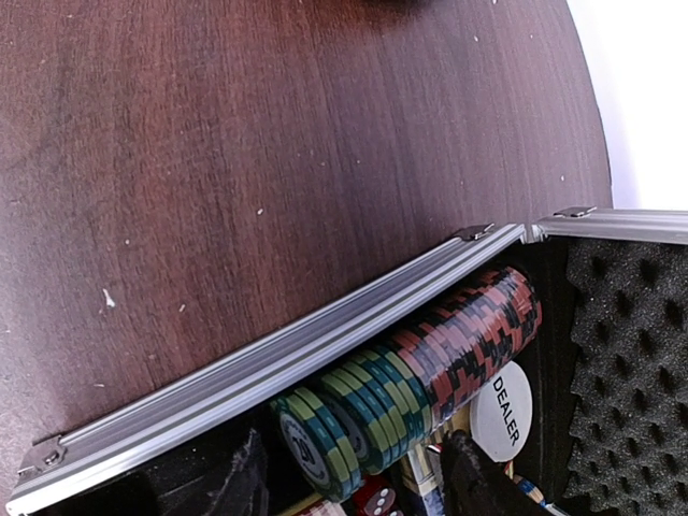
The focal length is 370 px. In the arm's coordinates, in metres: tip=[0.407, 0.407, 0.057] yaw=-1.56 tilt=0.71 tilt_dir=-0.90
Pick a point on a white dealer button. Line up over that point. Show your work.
White dealer button: at (502, 405)
Going straight down, the gripper lands at: (355, 450)
Gap right in the image ≈ 0.081 m
Gap up in the image ≈ -0.013 m (as if seen from straight overhead; perspective puts the point's pixel above the landing spot)
Image right, in the arm's axes = (cos(yaw), sin(yaw)) = (cos(-1.56), sin(-1.56)) = (0.011, -1.000)
Image up, in the arm's axes = (-sin(yaw), cos(yaw)) = (1.000, 0.011)
Move = gap right × image right + gap up × image up = 0.081 × (0.011, -1.000) + (-0.013) × (1.000, 0.011) = (-0.012, -0.081) m
New position = tip + move = (0.407, 0.407) + (-0.012, -0.081) = (0.395, 0.326) m
Length of the move = √((-0.012)² + (-0.081)²) = 0.082 m
Lined up before moving (within 0.02 m)? 0.082 ≥ 0.02, so no
